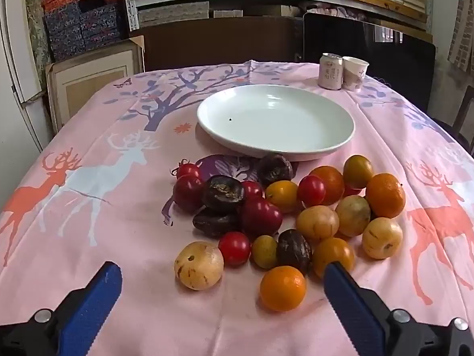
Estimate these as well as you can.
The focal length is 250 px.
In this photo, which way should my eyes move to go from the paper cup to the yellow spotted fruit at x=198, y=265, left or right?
left
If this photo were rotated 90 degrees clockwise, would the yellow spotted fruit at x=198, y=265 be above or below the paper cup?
above
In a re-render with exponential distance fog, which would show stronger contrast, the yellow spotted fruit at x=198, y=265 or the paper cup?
the yellow spotted fruit
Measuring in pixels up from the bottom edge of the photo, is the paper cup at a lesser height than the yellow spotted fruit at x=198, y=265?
no
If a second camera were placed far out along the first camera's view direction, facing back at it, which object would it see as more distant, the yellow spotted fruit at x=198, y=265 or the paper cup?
the yellow spotted fruit
